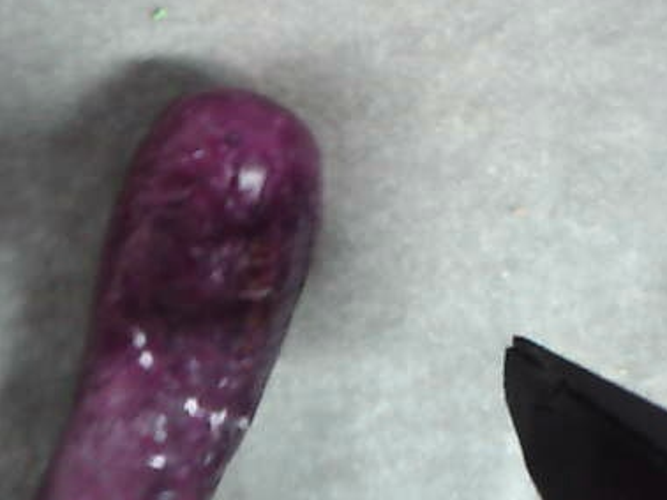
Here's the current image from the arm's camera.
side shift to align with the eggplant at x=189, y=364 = 0.9 cm to the left
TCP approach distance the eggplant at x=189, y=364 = 1.2 cm
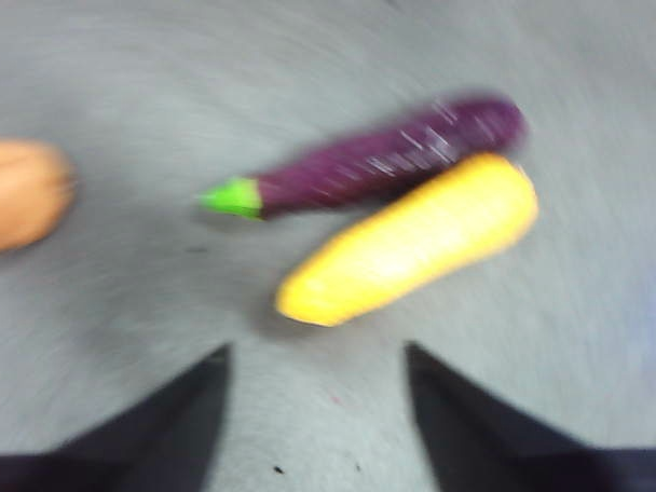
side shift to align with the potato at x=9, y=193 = 15.4 cm to the left
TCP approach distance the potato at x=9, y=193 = 12.5 cm
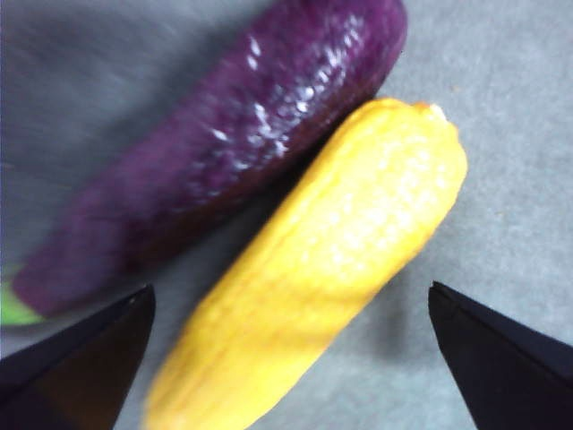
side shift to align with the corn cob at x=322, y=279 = 0.8 cm to the right
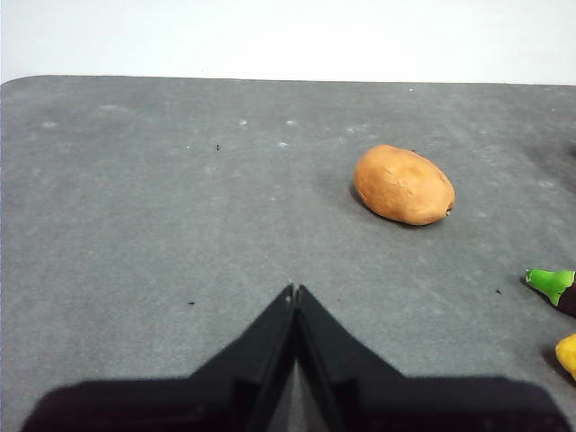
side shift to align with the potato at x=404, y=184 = 9.0 cm to the right
